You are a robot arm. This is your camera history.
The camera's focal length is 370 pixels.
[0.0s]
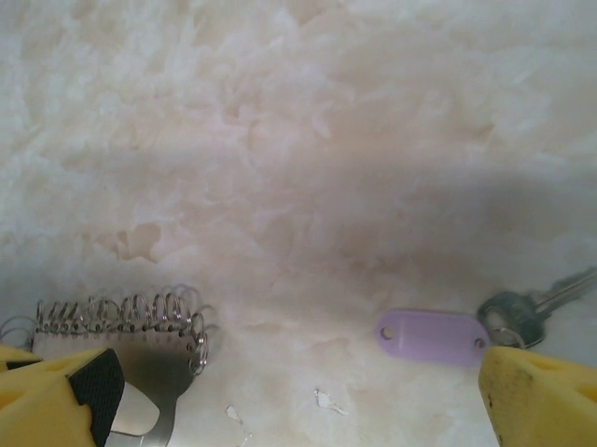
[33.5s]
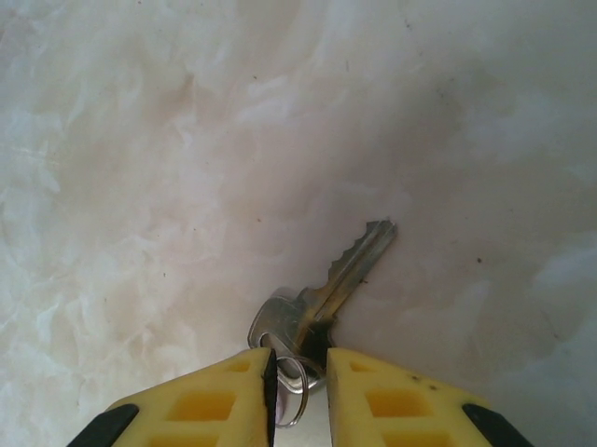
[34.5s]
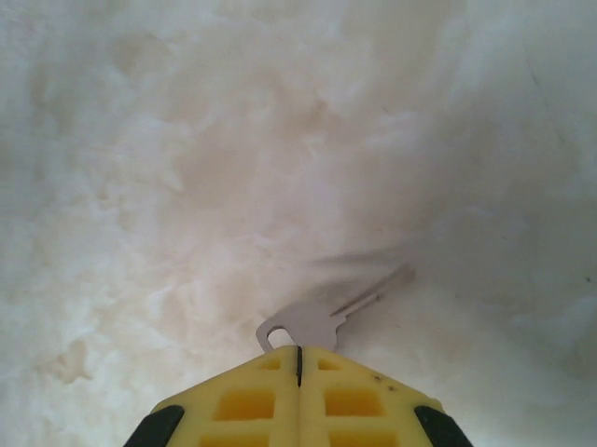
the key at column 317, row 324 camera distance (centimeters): 13.6
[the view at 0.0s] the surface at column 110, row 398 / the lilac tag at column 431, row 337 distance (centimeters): 13.0
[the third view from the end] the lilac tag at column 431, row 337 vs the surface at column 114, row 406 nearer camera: surface at column 114, row 406
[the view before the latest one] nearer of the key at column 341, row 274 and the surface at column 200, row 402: surface at column 200, row 402
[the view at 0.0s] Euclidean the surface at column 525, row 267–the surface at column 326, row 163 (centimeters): 11.2
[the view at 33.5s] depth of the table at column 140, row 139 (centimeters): 13.0
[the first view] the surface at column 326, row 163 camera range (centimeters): 21.1
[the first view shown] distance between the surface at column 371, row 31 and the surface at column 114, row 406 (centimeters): 23.0
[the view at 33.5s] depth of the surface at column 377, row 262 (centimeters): 8.8
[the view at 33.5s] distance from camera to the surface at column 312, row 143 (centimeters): 9.7
